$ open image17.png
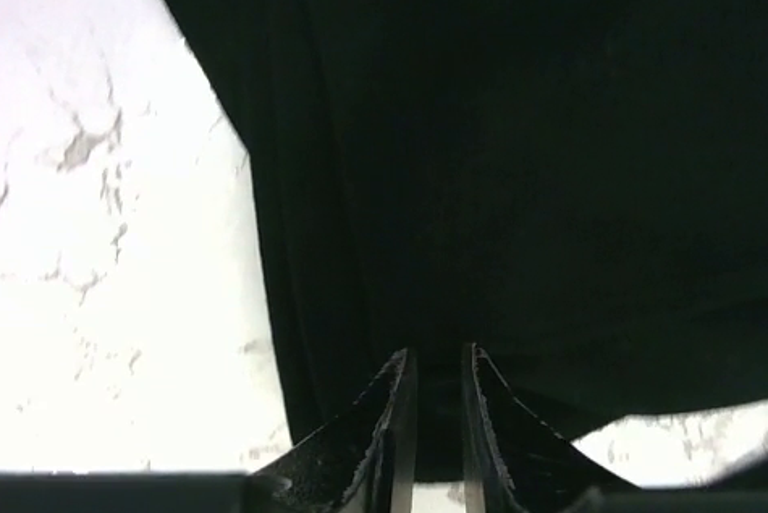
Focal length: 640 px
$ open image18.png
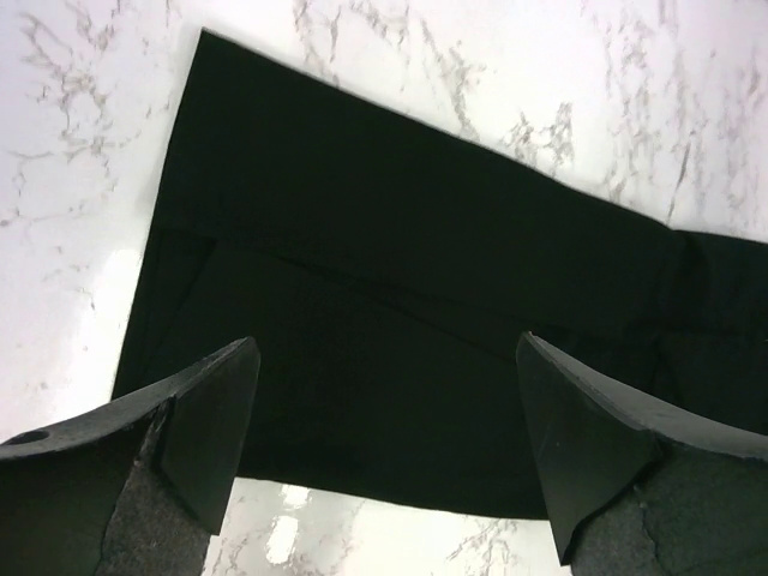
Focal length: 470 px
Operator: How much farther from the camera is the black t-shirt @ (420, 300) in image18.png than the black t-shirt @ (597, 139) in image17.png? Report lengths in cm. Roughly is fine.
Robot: 19 cm
